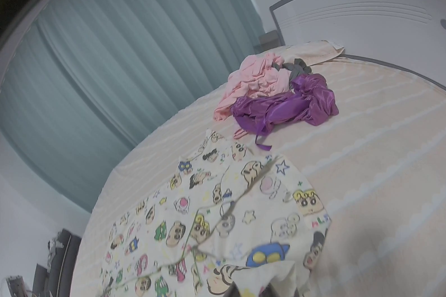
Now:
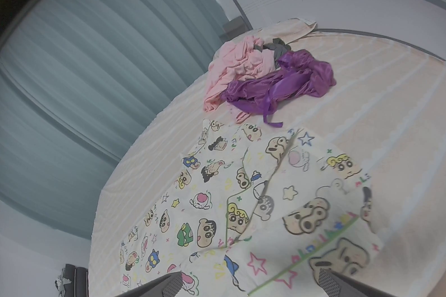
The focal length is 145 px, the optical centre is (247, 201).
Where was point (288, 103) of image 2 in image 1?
[284, 127]
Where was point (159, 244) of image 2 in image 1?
[140, 234]
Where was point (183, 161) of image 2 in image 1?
[178, 165]
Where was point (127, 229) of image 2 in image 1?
[121, 212]
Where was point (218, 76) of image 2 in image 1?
[232, 89]
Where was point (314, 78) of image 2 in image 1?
[311, 105]
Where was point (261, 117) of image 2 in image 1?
[254, 137]
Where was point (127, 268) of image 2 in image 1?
[112, 247]
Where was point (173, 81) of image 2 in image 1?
[201, 82]
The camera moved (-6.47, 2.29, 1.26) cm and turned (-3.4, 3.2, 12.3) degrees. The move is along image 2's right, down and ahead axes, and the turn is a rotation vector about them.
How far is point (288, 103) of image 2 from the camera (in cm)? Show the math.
Match in image 1: (284, 127)
Lens distortion: too large to triangulate
Depth by eye ≈ 28.5 cm
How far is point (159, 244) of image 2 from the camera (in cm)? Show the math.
Match in image 1: (140, 234)
Lens distortion: too large to triangulate
Depth by eye ≈ 28.8 cm
